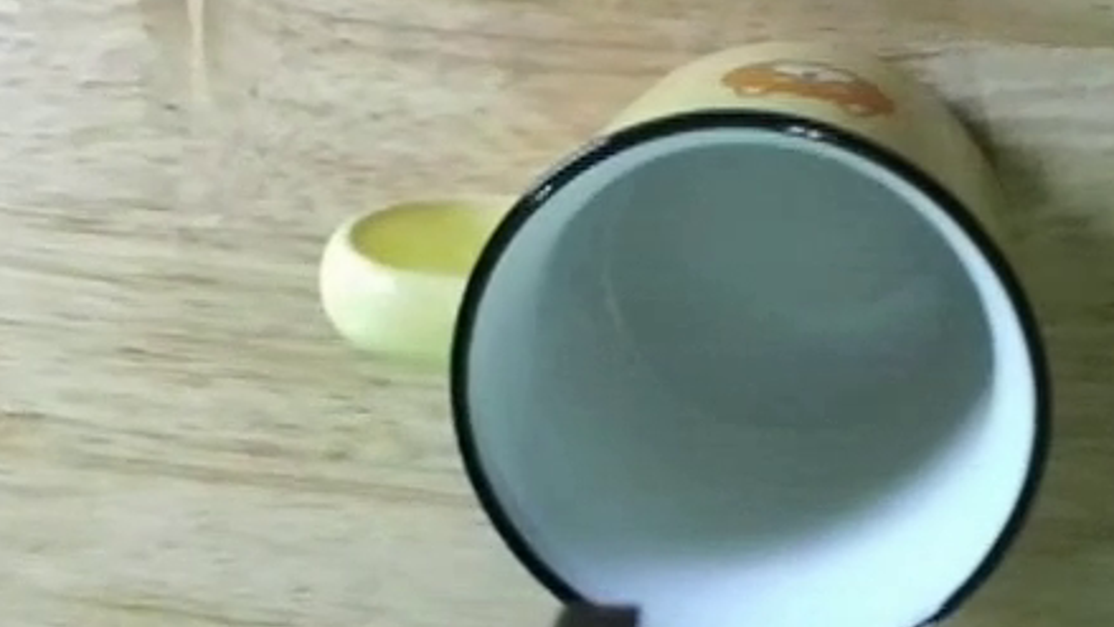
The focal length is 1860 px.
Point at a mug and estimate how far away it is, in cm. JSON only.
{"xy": [747, 346], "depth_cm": 37.6}
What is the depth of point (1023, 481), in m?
0.292
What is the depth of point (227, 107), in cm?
37.2
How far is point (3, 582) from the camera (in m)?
0.422
